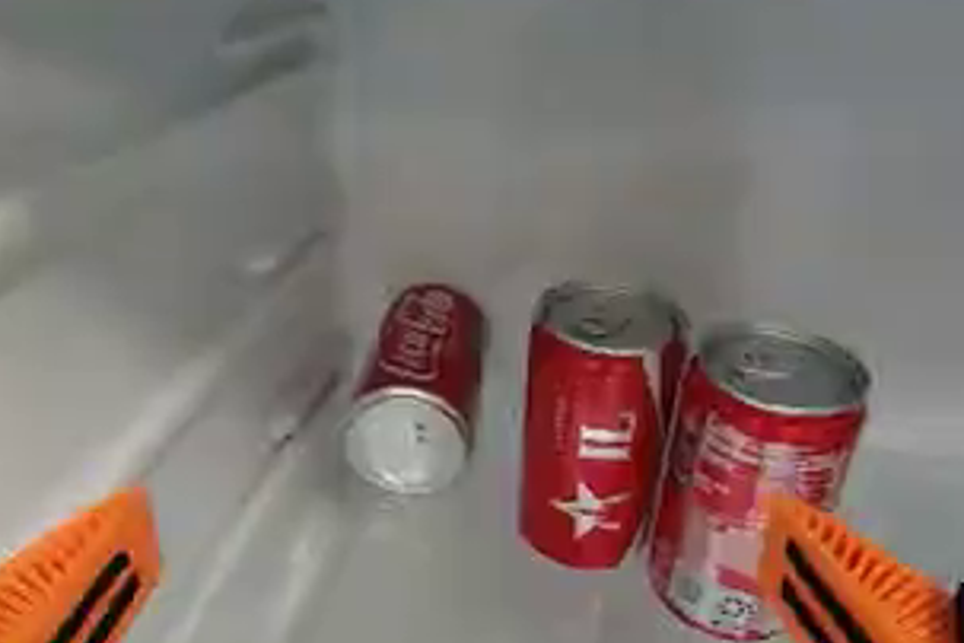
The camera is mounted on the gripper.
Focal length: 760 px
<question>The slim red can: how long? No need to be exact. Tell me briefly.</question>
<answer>11 cm.</answer>
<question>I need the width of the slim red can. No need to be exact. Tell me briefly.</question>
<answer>It measures about 5 cm.</answer>
